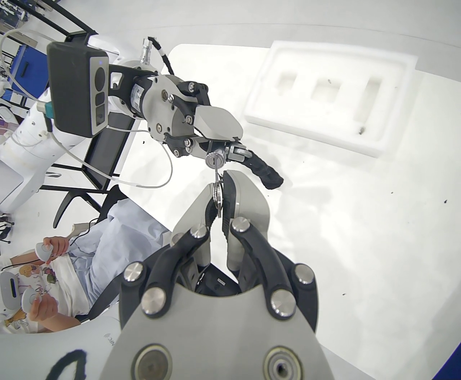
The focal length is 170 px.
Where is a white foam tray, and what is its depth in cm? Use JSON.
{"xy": [332, 105], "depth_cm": 35.7}
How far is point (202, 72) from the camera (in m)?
0.541
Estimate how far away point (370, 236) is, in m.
0.326
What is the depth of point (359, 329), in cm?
31.1
